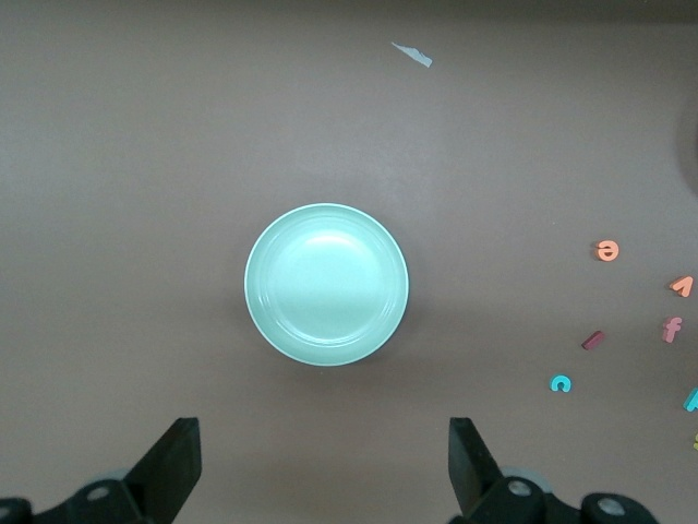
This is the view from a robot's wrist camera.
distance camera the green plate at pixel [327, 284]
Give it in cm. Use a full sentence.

The camera sees the green plate at pixel [327, 284] at a depth of 52.6 centimeters.

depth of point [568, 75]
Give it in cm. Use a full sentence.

The z-distance from the camera to point [568, 75] is 50.5 centimeters.

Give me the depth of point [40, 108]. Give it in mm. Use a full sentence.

The camera sees point [40, 108] at a depth of 520 millimeters.

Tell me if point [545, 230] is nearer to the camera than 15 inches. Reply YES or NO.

NO.

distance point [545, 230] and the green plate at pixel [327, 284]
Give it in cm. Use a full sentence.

A string stretched from point [545, 230] to the green plate at pixel [327, 284] would measure 27.8 centimeters.

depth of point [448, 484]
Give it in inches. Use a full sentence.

The camera sees point [448, 484] at a depth of 21.8 inches.

